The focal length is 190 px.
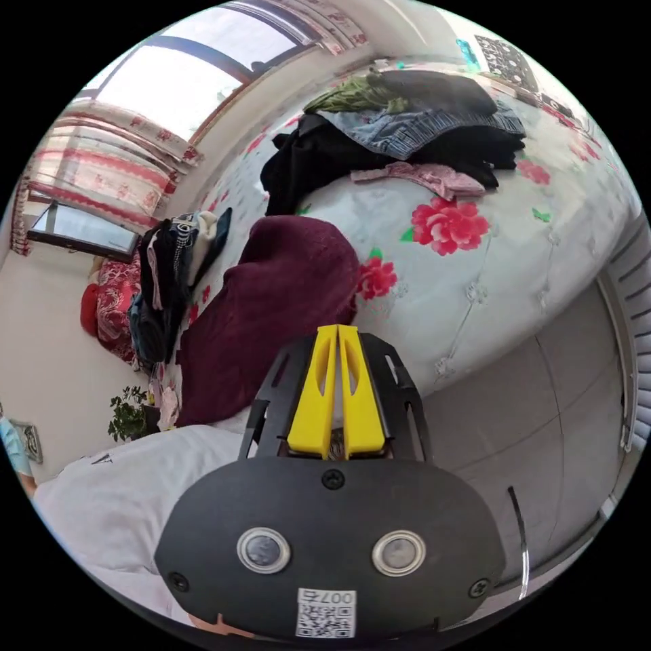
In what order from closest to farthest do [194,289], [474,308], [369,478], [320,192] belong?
[369,478] → [474,308] → [320,192] → [194,289]

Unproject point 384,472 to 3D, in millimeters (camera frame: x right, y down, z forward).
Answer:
(17, 42, 46)

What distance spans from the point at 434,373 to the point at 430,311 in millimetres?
109

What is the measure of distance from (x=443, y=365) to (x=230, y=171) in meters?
2.023

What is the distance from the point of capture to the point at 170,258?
69.8 centimetres

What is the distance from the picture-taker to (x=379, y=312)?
361 millimetres

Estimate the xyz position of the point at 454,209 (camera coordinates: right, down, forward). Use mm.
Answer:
(262, -252, 291)

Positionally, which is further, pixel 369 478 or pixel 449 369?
pixel 449 369

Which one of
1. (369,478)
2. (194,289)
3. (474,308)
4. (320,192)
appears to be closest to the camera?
(369,478)

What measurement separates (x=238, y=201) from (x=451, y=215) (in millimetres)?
1074

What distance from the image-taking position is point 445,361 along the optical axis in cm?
28.3

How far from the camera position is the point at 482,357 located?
0.253 m

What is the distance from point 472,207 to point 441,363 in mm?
326

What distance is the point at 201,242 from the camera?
757mm

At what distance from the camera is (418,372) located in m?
0.306

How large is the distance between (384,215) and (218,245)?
79.9 centimetres

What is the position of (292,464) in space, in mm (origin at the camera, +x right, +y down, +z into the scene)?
(-11, 40, 49)

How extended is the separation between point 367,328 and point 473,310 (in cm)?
19.8

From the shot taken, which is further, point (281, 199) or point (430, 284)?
point (281, 199)

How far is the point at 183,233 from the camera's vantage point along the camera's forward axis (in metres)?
0.678

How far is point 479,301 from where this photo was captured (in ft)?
0.837

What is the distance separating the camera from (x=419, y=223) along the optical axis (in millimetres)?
332

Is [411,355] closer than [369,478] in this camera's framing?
No
